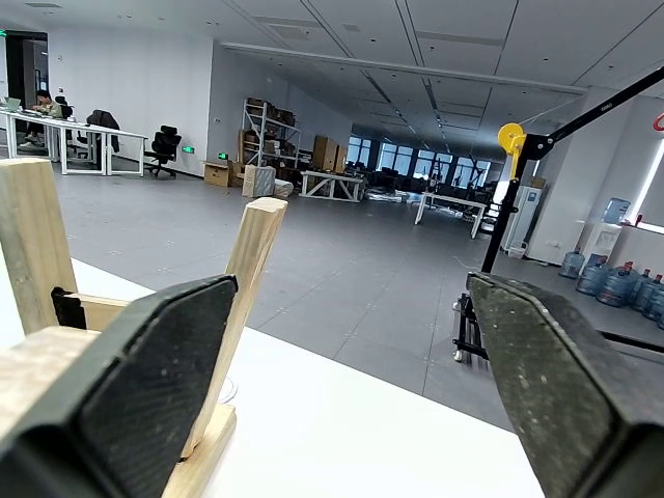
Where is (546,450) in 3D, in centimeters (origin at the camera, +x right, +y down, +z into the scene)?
(4.1, 3.8, 6.4)

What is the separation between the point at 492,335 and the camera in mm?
86

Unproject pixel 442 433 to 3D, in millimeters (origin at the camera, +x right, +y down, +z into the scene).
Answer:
(112, 195, 365)

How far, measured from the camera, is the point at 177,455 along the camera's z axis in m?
0.071

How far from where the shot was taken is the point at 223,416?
317 millimetres

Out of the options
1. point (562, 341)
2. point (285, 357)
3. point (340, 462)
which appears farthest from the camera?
point (285, 357)

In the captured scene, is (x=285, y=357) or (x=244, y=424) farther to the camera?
(x=285, y=357)

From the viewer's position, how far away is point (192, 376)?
75mm

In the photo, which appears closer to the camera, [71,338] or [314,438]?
[71,338]

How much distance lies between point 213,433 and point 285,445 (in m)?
0.071

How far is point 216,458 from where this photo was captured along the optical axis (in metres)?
0.287

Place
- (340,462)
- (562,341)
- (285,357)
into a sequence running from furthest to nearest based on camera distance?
(285,357)
(340,462)
(562,341)

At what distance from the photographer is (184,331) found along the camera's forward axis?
71mm

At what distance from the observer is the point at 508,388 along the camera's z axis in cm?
7.7

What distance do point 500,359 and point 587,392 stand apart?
0.028m

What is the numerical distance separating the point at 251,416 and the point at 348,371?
14.4cm

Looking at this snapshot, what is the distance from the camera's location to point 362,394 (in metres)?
0.401

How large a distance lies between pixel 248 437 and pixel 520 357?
1.046 ft

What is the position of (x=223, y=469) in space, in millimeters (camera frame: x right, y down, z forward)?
(-109, 184, 283)

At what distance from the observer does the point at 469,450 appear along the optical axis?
13.67 inches

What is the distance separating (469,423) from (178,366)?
0.407 m
